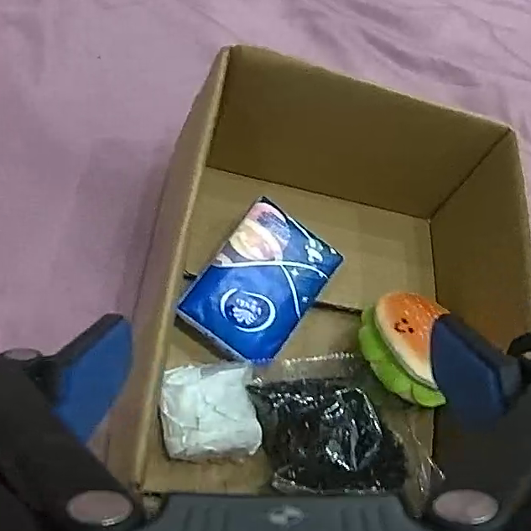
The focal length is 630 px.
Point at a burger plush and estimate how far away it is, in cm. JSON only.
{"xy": [403, 339], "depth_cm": 27.7}
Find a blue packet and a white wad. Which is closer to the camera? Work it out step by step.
Blue packet: at (261, 293), depth ≈ 29.1 cm
White wad: at (206, 414), depth ≈ 24.9 cm
Depths: 24.9 < 29.1
Answer: white wad
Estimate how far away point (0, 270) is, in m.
0.283
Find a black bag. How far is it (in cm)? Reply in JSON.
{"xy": [332, 427], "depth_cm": 25.4}
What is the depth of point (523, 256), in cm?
27.1
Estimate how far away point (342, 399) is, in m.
0.266
